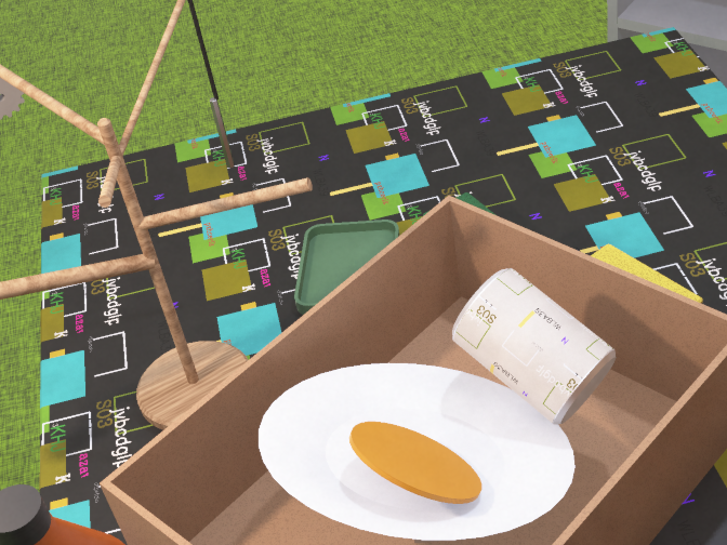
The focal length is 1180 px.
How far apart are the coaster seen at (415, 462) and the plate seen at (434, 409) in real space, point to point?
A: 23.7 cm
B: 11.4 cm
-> B
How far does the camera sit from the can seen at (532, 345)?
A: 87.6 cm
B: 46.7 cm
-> A
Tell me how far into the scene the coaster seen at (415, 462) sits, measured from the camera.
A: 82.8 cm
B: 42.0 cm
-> A
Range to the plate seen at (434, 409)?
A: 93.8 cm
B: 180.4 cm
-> A
